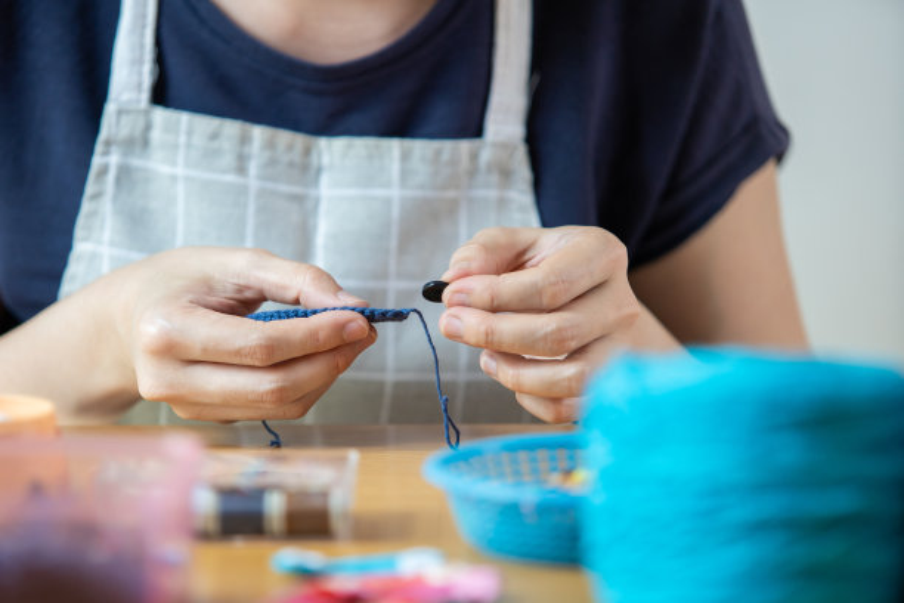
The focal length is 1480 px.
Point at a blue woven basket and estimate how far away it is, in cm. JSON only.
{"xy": [513, 495], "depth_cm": 53.7}
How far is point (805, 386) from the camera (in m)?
0.463
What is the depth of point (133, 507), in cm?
49.4
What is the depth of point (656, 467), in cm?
47.5
